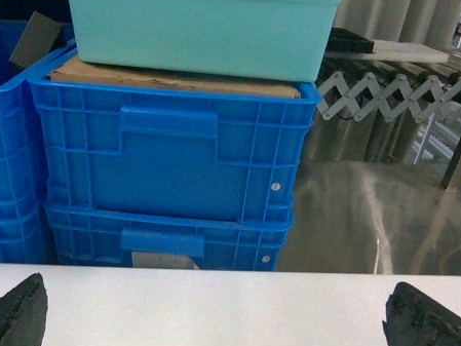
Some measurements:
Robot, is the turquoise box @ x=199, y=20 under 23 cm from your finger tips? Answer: No.
